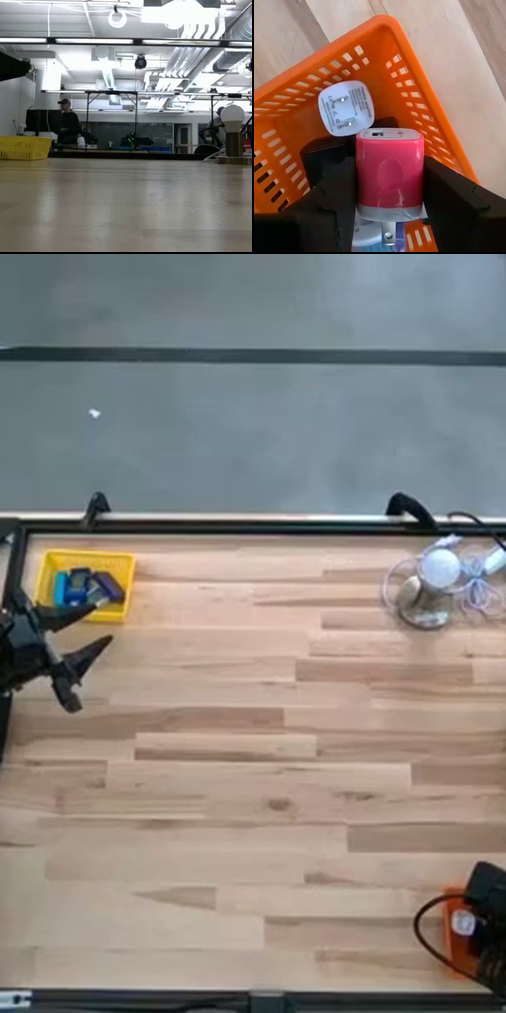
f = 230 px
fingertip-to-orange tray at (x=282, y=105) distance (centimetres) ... 8
